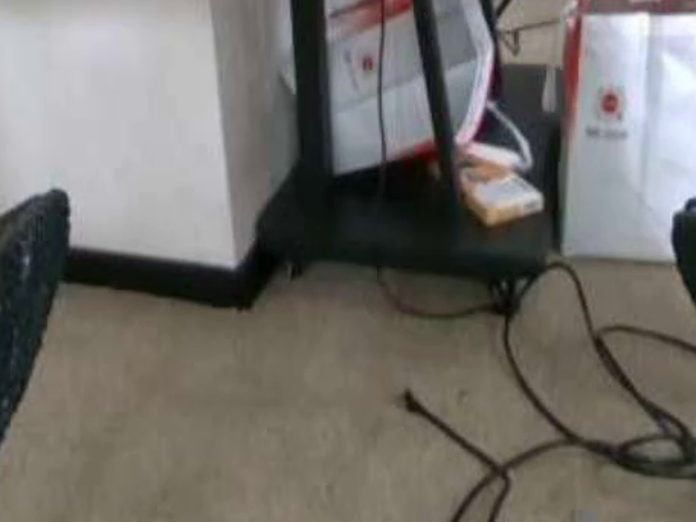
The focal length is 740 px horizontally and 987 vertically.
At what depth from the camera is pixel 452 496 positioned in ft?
2.637

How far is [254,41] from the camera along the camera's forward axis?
3.480 feet

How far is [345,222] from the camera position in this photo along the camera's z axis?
111.0 centimetres

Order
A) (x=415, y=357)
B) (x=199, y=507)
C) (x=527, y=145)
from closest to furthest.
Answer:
(x=199, y=507) → (x=415, y=357) → (x=527, y=145)

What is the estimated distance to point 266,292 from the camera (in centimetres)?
111.6

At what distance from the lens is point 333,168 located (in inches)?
44.90

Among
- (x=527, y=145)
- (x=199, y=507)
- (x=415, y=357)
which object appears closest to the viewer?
(x=199, y=507)

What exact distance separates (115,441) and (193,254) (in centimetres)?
26.4

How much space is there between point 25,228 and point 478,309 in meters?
0.980

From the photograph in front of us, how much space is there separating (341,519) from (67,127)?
605 mm

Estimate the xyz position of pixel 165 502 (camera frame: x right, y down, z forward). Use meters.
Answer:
(-0.201, 0.197, 0.814)

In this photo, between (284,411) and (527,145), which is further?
(527,145)

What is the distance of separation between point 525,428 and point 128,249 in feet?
2.002

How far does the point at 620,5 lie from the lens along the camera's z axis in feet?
3.412

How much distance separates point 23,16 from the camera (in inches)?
40.21

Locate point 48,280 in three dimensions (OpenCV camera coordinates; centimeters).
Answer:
(-4.5, 0.2, 10.9)

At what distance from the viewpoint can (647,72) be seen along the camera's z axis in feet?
3.368

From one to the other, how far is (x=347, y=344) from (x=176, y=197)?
11.53 inches

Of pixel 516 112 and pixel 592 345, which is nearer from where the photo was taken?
pixel 592 345

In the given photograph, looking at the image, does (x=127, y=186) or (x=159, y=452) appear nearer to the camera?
(x=159, y=452)

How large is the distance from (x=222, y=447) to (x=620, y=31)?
66.8cm

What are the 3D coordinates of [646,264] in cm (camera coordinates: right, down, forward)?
(43.9, 0.3, 112.4)

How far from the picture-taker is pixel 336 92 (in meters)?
1.096
